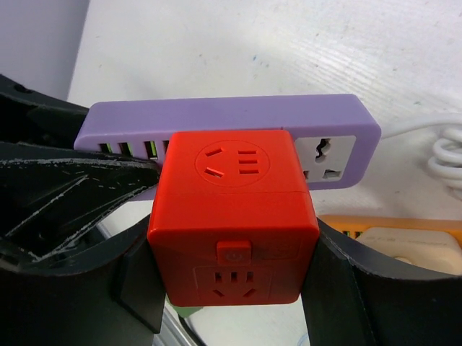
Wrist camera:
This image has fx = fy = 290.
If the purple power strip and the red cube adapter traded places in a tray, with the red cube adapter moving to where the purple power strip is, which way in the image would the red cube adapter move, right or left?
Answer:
left
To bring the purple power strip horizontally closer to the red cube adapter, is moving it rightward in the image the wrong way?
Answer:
no
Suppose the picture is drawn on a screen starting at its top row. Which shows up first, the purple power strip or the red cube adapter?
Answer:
the purple power strip
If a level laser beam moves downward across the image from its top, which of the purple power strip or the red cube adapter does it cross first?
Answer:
the purple power strip
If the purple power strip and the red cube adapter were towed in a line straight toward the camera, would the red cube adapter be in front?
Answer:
yes
